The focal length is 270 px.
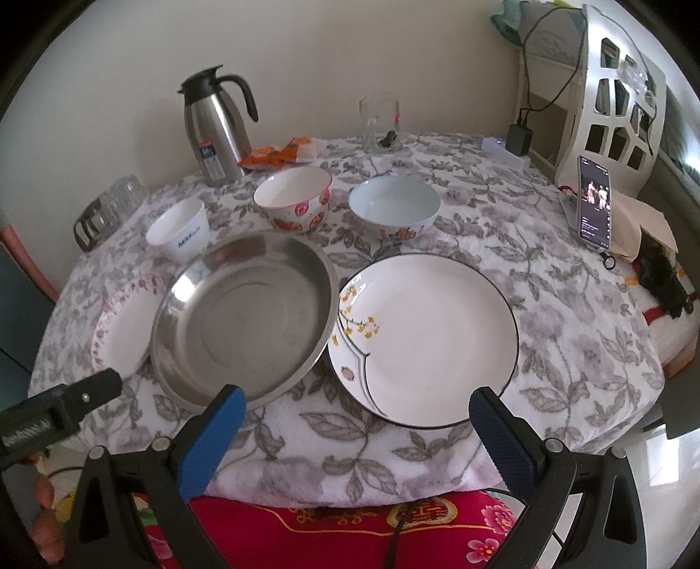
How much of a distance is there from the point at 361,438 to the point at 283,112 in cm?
70.2

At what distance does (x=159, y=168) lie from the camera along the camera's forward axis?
22.14 inches

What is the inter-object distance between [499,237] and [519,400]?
0.744 feet

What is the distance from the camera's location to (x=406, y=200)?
34.7cm

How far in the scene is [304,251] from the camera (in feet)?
1.005

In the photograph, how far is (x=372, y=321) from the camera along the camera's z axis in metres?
0.276

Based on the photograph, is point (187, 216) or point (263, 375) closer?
point (263, 375)

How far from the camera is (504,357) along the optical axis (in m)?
0.220

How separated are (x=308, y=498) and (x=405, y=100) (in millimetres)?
776

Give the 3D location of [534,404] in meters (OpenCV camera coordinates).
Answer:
(0.175, 0.094, 0.207)

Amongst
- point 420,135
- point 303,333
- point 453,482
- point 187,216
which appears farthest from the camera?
point 420,135

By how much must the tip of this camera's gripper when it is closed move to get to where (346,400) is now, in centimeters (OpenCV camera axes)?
(-0.9, 4.7, 10.6)

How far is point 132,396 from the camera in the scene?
0.247 meters

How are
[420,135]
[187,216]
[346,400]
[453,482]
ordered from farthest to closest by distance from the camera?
[420,135] → [187,216] → [346,400] → [453,482]

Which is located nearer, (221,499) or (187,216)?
(221,499)

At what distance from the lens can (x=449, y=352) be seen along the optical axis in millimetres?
248

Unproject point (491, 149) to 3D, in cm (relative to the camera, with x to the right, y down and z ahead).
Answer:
(30.7, -35.7, 47.1)

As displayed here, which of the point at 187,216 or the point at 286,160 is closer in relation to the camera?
the point at 187,216

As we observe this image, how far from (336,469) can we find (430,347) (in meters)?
0.143

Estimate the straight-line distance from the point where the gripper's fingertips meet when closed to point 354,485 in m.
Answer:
0.122

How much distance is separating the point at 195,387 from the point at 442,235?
35.6cm

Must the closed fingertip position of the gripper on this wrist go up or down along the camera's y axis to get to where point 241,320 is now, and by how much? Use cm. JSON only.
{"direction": "up", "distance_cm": 2.3}

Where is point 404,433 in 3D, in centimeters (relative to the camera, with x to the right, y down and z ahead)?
(4.2, 10.8, 21.3)

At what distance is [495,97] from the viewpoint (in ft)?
1.580

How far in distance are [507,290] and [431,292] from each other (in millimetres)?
97

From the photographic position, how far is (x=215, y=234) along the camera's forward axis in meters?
0.399

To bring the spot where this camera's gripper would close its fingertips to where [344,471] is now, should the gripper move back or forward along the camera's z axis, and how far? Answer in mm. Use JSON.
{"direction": "forward", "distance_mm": 64}
